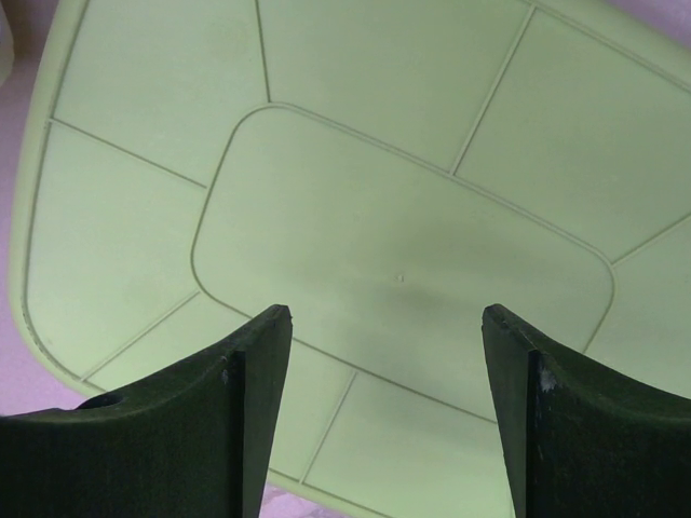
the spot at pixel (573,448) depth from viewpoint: 7 cm.
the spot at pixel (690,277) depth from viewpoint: 17 cm.
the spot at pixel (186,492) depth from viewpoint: 8 cm.
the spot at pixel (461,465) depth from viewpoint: 20 cm.
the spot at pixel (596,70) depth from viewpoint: 15 cm.
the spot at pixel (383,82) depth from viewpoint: 17 cm.
